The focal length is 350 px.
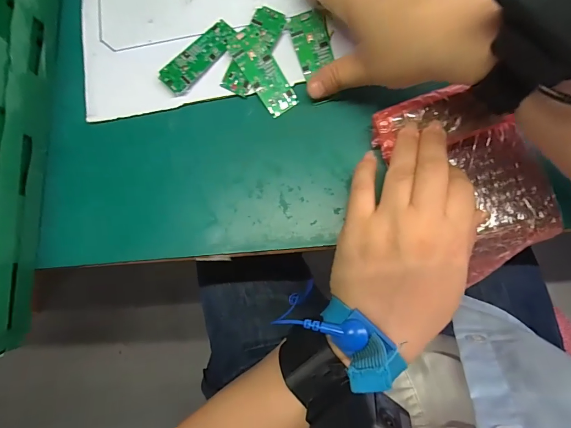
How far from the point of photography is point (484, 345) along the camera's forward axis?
239mm

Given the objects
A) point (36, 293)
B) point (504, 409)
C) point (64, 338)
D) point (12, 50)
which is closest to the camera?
point (504, 409)

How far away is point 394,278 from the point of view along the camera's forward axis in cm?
19.8

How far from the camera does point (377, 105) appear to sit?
27.0cm

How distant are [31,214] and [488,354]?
362 mm

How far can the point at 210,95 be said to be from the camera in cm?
28.9

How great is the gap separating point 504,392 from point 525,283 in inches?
11.40

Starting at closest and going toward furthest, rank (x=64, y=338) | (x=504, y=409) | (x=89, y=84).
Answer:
(x=504, y=409) < (x=89, y=84) < (x=64, y=338)

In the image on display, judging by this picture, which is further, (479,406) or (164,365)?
(164,365)

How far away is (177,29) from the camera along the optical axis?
0.30 m

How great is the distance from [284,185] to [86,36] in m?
0.23

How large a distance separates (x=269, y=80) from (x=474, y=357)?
0.25m

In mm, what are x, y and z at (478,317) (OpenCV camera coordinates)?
(153, 82, 277)

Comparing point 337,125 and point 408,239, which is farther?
point 337,125

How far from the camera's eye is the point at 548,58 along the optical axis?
0.15 meters

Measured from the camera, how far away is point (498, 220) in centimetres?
24.6

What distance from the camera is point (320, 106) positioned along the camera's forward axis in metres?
0.28

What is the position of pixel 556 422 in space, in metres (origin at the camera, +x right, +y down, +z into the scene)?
(0.131, 0.100, 0.167)

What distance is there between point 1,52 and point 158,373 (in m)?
0.99

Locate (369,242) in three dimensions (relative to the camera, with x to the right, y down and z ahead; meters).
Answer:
(0.050, 0.017, 0.206)

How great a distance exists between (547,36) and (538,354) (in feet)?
0.60

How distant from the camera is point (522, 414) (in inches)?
7.04

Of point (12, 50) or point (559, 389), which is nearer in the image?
point (559, 389)
